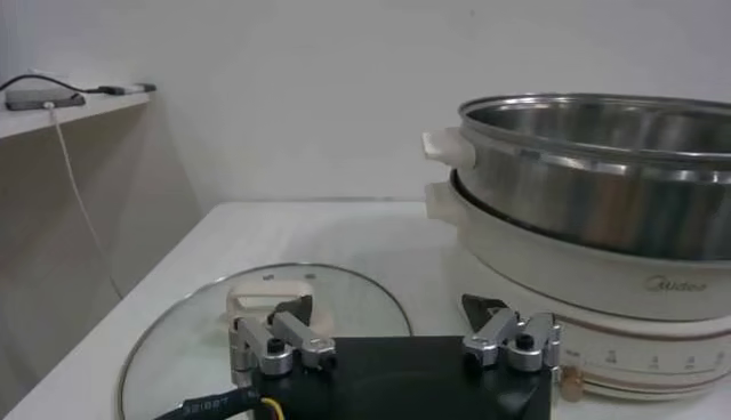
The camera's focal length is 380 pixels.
Prompt: Please verify whether the lens is less than 60 inches from the spot at x=531, y=90. Yes or no?
Response: yes

Prompt: Which one's further back, the spot at x=667, y=93 or the spot at x=524, y=203? Answer in a sentence.
Response: Of the spot at x=667, y=93 and the spot at x=524, y=203, the more distant from the viewpoint is the spot at x=667, y=93.

Prompt: How far is the spot at x=310, y=71 from where the picture was taken, in inches? Answer in a sentence.
Response: The camera sees the spot at x=310, y=71 at a depth of 25.1 inches.

Prompt: Of the spot at x=207, y=312 and the spot at x=232, y=206, which lies nearer to the camera? Answer in a sentence.
Response: Checking the spot at x=207, y=312 against the spot at x=232, y=206, the one with less depth is the spot at x=207, y=312.

Prompt: Let me know whether the spot at x=552, y=107 is farther from the camera than 11 inches. Yes or no?
Response: yes

